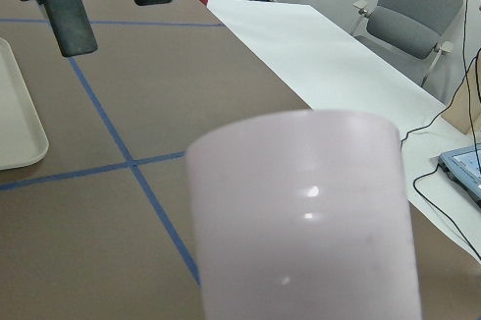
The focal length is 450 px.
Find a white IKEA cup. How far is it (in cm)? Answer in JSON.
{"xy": [304, 244], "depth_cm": 11.4}
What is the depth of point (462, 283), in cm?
63.6
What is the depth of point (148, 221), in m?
0.545
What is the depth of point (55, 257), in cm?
46.7
